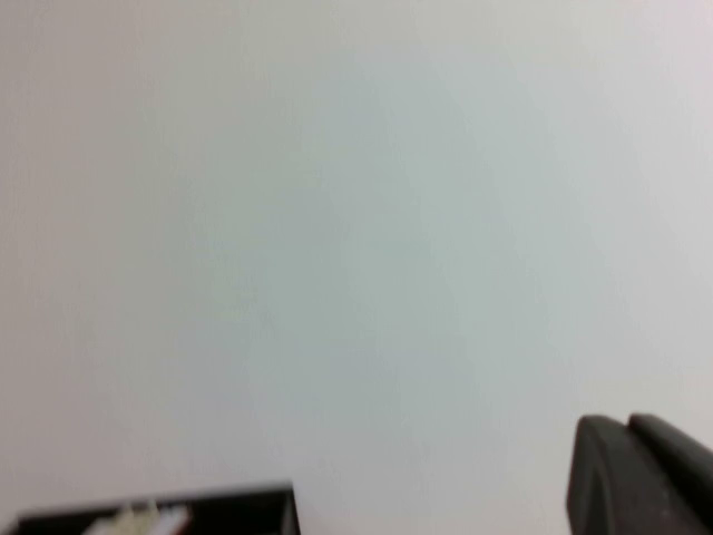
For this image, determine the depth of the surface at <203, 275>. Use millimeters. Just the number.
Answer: 549
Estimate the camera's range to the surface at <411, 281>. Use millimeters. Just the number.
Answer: 541
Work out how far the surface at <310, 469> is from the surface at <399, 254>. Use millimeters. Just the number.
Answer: 193
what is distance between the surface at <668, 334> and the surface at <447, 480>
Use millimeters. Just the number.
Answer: 210
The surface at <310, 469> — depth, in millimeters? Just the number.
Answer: 558
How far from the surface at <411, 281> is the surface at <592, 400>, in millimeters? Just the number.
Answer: 172
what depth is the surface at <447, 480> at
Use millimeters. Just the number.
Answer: 552
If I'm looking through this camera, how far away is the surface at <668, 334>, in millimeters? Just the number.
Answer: 532
